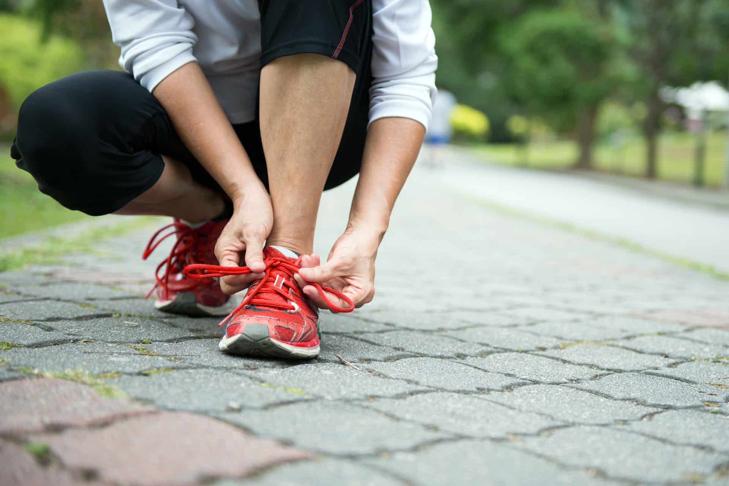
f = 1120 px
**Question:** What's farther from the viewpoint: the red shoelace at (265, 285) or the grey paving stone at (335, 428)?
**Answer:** red shoelace

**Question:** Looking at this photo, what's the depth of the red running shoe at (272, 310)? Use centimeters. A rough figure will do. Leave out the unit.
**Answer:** 111

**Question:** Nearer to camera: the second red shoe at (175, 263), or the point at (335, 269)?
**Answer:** point at (335, 269)

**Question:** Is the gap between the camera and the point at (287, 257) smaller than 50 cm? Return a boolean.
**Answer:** false

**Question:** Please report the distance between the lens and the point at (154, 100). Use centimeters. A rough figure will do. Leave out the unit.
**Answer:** 119

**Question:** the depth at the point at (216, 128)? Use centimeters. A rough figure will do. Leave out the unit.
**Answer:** 118

